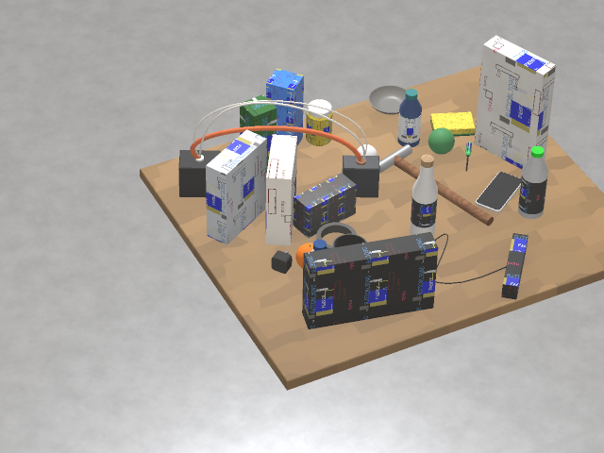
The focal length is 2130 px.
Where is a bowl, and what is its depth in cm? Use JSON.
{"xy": [387, 98], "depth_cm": 553.0}
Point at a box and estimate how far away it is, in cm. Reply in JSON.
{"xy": [513, 101], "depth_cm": 522.2}
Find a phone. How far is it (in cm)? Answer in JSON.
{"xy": [498, 192], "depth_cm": 525.0}
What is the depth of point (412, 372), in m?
5.877
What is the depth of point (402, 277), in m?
4.856
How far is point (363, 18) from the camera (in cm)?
711.5
